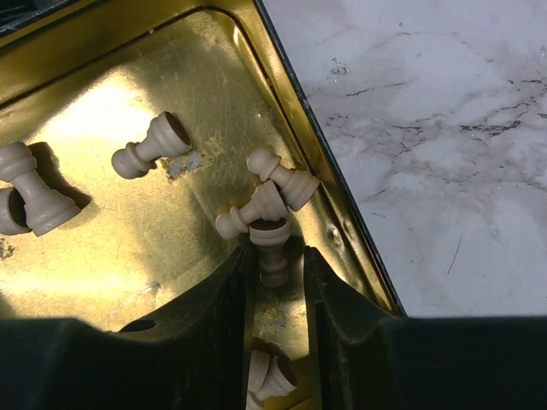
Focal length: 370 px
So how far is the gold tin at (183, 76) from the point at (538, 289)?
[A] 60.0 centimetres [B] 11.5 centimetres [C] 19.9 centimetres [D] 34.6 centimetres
[C]
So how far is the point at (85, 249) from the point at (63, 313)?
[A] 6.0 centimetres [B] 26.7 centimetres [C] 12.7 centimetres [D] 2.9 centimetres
[D]
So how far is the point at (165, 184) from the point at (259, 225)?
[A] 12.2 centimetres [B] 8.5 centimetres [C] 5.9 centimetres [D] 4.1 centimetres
[D]
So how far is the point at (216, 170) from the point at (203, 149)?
0.9 centimetres.
